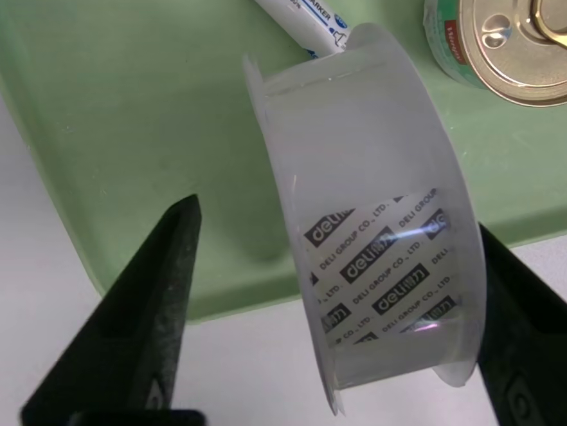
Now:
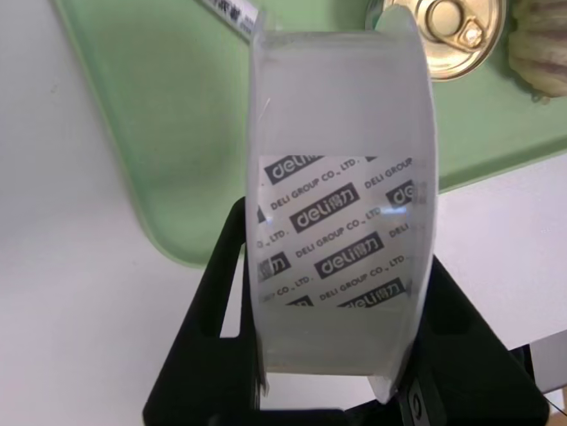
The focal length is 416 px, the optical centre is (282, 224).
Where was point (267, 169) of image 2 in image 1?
moved
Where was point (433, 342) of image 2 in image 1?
on the gripper
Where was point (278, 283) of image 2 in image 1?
moved
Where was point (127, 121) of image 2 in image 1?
[63, 130]
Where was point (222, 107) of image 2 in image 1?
[200, 114]
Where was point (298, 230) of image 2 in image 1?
moved
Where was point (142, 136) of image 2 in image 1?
[85, 151]
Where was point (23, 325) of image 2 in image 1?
out of view
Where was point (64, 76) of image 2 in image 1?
out of view
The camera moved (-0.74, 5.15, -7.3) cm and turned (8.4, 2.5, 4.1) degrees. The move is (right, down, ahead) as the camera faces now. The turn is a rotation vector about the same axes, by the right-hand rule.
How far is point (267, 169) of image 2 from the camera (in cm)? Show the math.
In image 1: it moved, so can't triangulate
Estimated depth ~ 8.3 cm
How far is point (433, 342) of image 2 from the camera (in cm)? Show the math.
In image 1: it moves with the camera, so can't triangulate
Estimated depth ~ 8.3 cm
